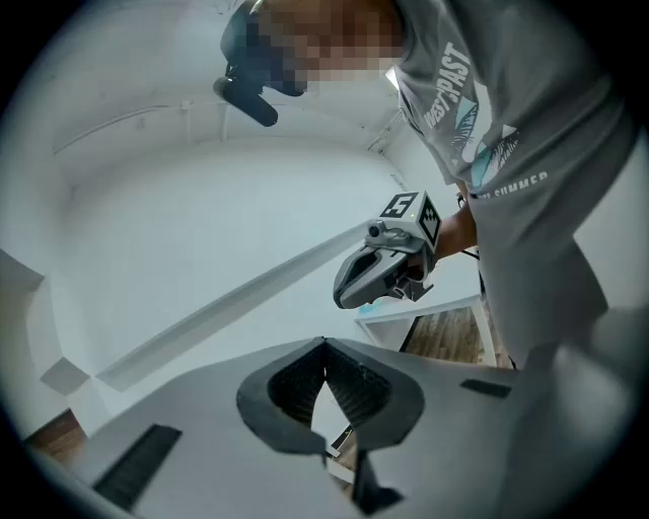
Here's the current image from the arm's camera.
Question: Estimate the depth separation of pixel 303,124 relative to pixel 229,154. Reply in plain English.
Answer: 0.54 m behind.

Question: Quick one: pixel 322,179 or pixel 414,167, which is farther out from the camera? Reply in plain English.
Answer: The more distant is pixel 414,167.

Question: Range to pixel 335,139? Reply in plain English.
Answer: Pixel 335,139 sits about 2.40 m away.

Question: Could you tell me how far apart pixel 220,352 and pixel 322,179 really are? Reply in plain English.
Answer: Around 1.95 m, point to point.

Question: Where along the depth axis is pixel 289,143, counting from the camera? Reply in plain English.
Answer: It's about 1.76 m away.

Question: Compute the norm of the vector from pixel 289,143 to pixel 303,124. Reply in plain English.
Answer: I'd say 0.40 m.

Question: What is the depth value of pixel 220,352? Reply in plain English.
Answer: 0.78 m from the camera.

